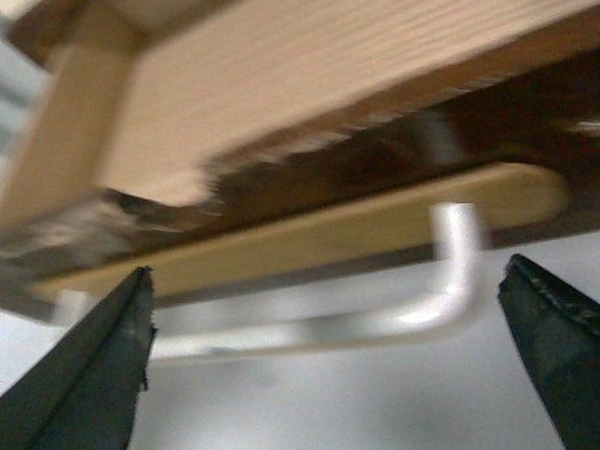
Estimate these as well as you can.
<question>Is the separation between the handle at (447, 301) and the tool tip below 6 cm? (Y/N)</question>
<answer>Y.</answer>
